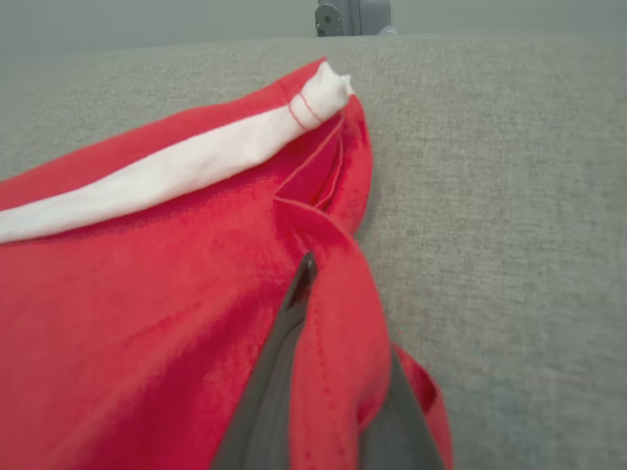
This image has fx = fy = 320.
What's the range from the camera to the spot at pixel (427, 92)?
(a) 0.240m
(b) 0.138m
b
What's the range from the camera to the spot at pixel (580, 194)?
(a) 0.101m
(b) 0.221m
a
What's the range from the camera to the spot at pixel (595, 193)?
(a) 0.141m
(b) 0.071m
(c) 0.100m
c
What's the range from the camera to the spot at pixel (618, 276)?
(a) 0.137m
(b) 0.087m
b
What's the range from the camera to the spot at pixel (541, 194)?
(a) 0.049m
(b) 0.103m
b
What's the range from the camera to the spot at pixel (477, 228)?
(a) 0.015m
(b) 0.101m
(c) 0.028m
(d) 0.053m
b
